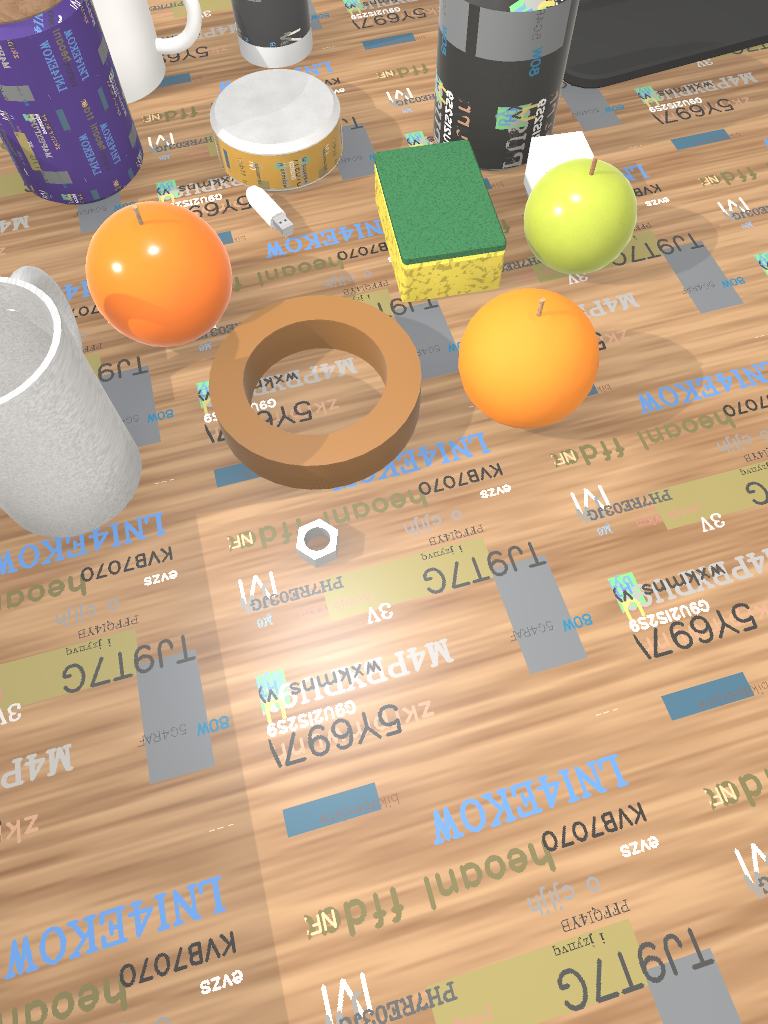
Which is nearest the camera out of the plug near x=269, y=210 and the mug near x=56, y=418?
The mug

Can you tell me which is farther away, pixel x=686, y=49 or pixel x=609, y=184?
Pixel x=686, y=49

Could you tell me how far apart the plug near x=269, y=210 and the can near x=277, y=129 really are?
2.0 inches

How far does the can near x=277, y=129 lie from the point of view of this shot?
18.1 inches

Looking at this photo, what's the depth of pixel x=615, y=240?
16.1 inches

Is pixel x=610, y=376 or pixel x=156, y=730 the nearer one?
Pixel x=156, y=730

